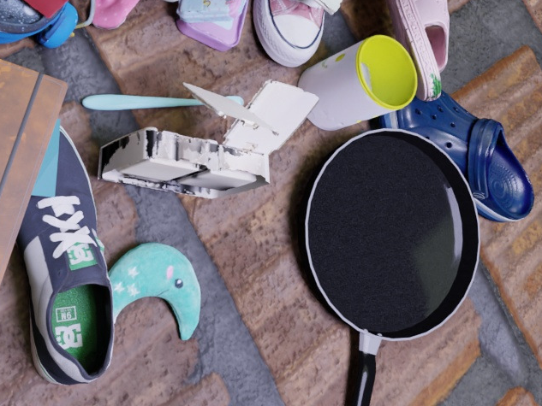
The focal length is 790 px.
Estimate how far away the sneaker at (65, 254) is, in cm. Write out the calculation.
Edge pixels: (57, 123), (89, 382)
Physical size across the line of sight ≈ 22.4 cm
Apparent size = √((89 − 57)² + (382 − 123)²) = 261 px
Depth = focal length × physical size ÷ apparent size = 790 × 22.4 ÷ 261 = 67.8 cm
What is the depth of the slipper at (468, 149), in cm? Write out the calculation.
Edge pixels: (412, 100), (533, 206)
Physical size across the line of sight ≈ 19.3 cm
Apparent size = √((533 − 412)² + (206 − 100)²) = 161 px
Depth = focal length × physical size ÷ apparent size = 790 × 19.3 ÷ 161 = 94.7 cm
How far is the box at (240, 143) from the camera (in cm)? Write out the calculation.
Edge pixels: (98, 176), (317, 98)
Physical size across the line of sight ≈ 21.0 cm
Apparent size = √((317 − 98)² + (176 − 98)²) = 232 px
Depth = focal length × physical size ÷ apparent size = 790 × 21.0 ÷ 232 = 71.5 cm
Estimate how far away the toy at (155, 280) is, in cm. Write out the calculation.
Edge pixels: (180, 251), (180, 338)
Physical size across the line of sight ≈ 8.1 cm
Apparent size = 338 − 251 = 87 px
Depth = focal length × physical size ÷ apparent size = 790 × 8.1 ÷ 87 = 73.6 cm
